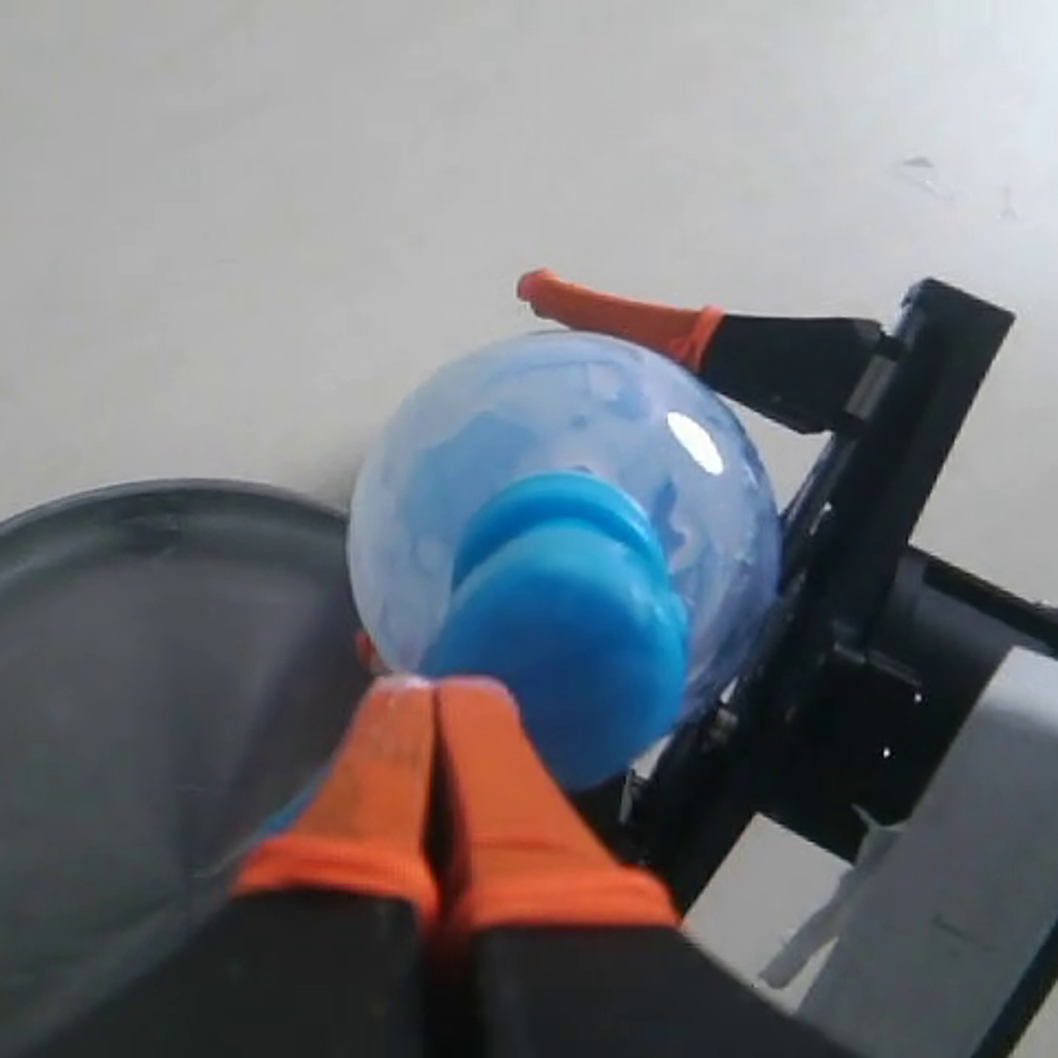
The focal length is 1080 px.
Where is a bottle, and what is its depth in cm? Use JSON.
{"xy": [591, 589], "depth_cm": 14.1}
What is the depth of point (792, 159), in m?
0.428
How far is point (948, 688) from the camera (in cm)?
20.2
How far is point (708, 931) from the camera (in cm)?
37.6
